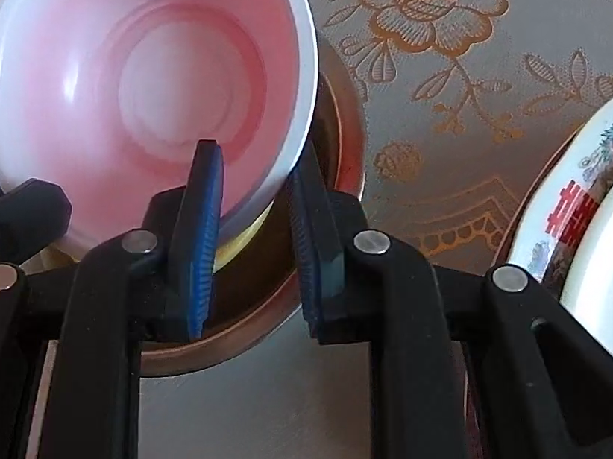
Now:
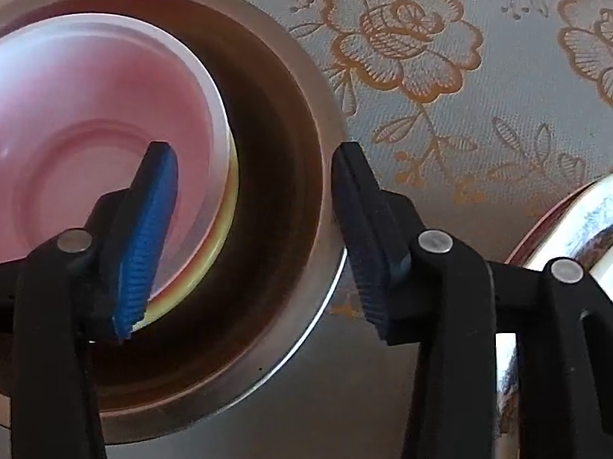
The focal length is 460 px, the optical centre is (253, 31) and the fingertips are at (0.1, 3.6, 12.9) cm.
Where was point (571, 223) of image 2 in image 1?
[584, 144]
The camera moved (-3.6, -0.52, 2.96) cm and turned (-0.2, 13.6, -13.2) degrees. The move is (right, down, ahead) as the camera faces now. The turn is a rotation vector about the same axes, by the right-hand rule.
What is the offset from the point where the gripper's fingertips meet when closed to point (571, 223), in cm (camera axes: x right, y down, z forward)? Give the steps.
Same point in image 1: (584, 144)
Lens distortion: too large to triangulate
Estimated depth ≈ 11.7 cm
Right of the camera ≈ 10.7 cm
Down from the camera ≈ 6.4 cm
Offset = (right, down, depth) − fingertips = (10.7, 6.4, 11.7) − (0.1, 3.6, 12.9) = (10.6, 2.8, -1.2) cm
Between the fingers? no
